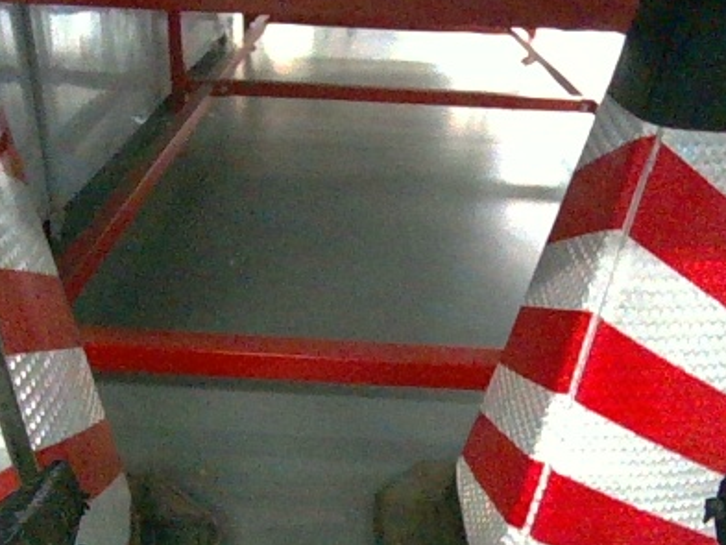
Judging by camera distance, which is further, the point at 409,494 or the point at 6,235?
the point at 409,494

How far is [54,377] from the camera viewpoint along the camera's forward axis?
50.1 centimetres

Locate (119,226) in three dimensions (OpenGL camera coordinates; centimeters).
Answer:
(-38.9, 7.3, -118.5)

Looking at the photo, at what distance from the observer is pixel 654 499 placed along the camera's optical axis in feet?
1.879

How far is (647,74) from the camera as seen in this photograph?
0.493 metres

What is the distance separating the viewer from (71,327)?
55.1 cm

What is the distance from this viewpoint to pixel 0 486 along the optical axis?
44.4cm

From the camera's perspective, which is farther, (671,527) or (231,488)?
(231,488)

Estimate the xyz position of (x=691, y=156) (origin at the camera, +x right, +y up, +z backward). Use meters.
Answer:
(0.208, 0.073, -0.485)

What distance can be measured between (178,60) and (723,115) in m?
1.722

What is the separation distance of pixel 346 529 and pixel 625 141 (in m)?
0.507

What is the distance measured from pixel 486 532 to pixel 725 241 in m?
0.309

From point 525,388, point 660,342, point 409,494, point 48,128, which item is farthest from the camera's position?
point 48,128

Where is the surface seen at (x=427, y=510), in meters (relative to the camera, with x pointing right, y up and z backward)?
(0.070, -0.260, -0.799)

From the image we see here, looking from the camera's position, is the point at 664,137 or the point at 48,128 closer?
the point at 664,137

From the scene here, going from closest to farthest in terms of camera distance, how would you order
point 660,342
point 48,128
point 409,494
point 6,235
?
point 6,235 < point 660,342 < point 409,494 < point 48,128

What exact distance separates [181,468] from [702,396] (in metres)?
0.577

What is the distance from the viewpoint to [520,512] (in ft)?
1.917

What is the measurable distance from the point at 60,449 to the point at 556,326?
36.7 cm

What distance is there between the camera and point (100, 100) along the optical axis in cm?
147.0

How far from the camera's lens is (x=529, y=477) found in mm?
576

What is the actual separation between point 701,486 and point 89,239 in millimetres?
875

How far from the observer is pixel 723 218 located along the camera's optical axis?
0.499 metres
